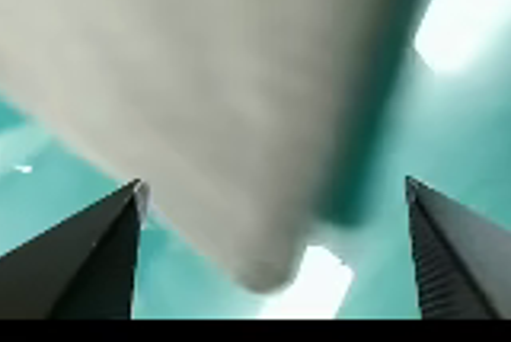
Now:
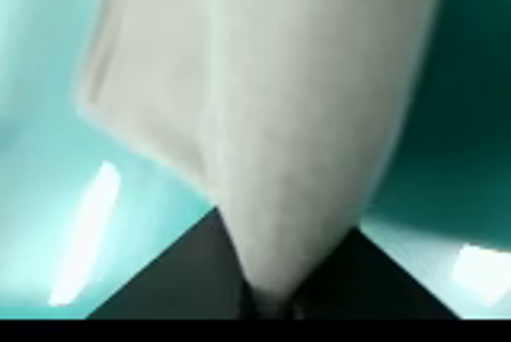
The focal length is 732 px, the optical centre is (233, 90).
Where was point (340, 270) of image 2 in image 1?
on the gripper
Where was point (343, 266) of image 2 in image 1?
on the gripper
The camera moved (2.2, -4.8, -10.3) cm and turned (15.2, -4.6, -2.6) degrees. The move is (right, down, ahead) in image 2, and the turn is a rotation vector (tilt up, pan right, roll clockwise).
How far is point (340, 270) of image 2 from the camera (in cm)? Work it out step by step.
Match in image 1: it moves with the camera, so can't triangulate
Depth: about 11.7 cm
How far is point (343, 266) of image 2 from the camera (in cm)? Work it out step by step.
Match in image 1: it moves with the camera, so can't triangulate
Depth: about 11.8 cm
